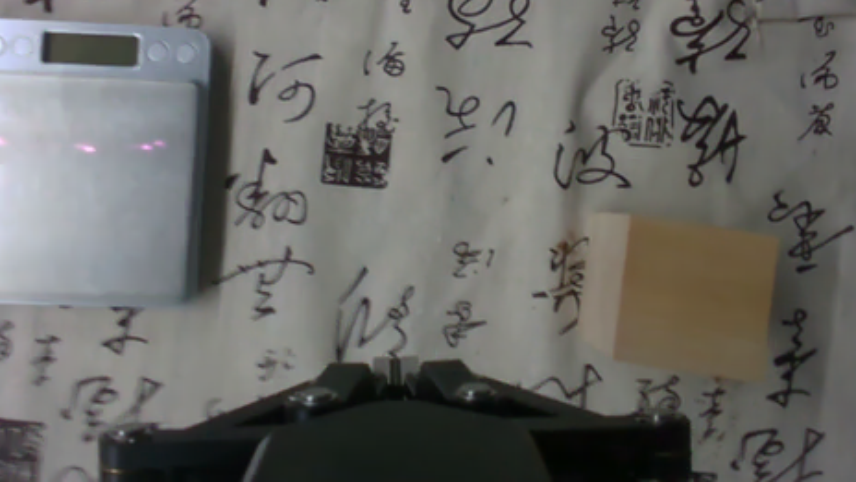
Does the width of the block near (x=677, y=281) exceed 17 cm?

Nope.

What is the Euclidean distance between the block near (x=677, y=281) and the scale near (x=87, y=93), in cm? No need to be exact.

26 cm.

